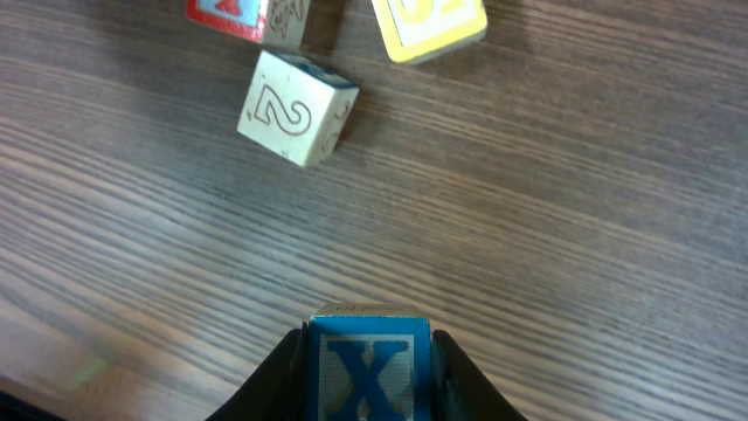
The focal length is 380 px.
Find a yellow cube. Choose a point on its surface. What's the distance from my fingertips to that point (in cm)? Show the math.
Where the fingertips would meet: at (369, 349), depth ≈ 9.5 cm
Yellow cube: at (427, 27), depth ≈ 10.9 cm
Forward = object depth − fingertip depth = 10.9 − 9.5 = 1.4 cm
Right of the fingertips ≈ 1.7 cm
Down from the fingertips ≈ -8.7 cm
Straight-line distance = √(forward² + right² + down²) = √(1.4² + 1.7² + (-8.7)²) = 9.0 cm
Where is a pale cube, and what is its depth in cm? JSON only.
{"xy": [299, 99], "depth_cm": 12.7}
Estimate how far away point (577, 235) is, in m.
0.147
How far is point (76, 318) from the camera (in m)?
0.244
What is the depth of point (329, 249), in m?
0.178
